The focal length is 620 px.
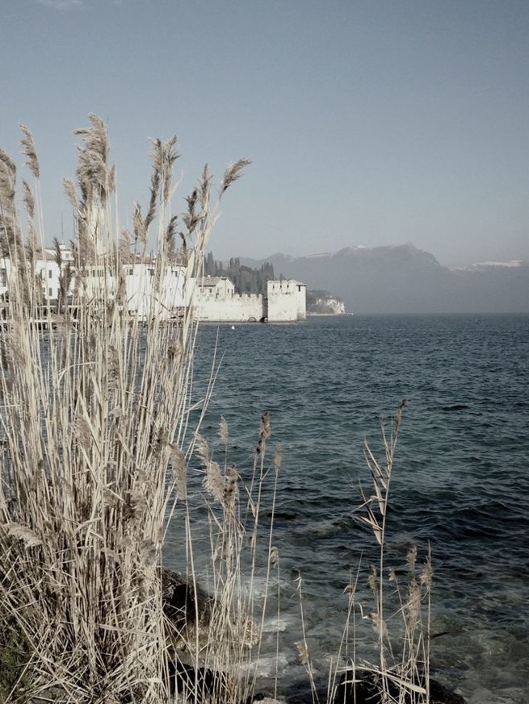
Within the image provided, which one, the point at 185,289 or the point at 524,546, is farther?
the point at 524,546

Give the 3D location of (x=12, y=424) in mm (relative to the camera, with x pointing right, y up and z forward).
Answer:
(-1225, -353, 2967)

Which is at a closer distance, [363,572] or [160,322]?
[160,322]

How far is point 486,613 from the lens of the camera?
17.4 feet

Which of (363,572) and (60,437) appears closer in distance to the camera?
(60,437)

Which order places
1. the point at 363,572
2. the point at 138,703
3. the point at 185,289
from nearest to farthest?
the point at 138,703
the point at 185,289
the point at 363,572

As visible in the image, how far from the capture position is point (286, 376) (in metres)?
26.5

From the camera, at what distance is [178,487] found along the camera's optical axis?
2371 mm

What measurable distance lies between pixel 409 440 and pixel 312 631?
8.82 meters

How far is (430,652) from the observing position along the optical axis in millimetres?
4595

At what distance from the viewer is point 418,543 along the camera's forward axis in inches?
276

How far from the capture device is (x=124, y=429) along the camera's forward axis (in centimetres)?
276

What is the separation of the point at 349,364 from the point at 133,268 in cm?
3077

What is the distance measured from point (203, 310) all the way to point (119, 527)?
3.94 feet

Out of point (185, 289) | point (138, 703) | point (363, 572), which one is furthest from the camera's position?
point (363, 572)

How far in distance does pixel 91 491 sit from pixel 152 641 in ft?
2.21

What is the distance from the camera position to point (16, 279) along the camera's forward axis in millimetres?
2931

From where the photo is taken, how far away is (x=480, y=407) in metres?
18.0

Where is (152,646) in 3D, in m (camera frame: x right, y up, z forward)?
(-0.46, -1.20, 2.57)

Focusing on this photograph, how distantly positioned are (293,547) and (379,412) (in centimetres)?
1028

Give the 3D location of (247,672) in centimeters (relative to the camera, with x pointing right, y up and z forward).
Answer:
(-10, -178, 352)

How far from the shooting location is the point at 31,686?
263 centimetres

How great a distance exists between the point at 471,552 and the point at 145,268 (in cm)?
535
